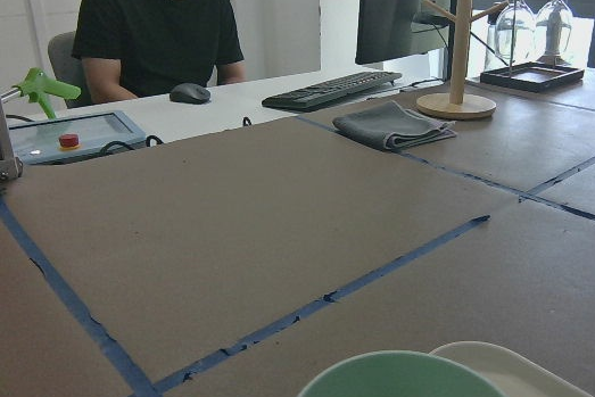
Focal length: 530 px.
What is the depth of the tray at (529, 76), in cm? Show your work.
Actual span ≈ 17.5 cm
Edge pixels: (486, 70), (572, 82)
Apparent span = √((572 − 486)² + (82 − 70)²) = 87 px
Depth = focal length × actual span ÷ apparent span = 530 × 17.5 ÷ 87 = 106.6 cm
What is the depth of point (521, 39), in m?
1.166
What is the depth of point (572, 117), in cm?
84.8
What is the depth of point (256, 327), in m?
0.339
